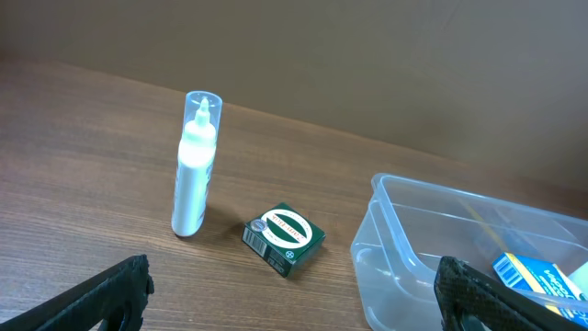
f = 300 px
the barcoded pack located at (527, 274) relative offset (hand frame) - right: 270 mm, down: 190 mm and forward: 181 mm
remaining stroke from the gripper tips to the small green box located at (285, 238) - 165 mm
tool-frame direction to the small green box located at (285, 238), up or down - down
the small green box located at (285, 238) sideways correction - left: 9 mm
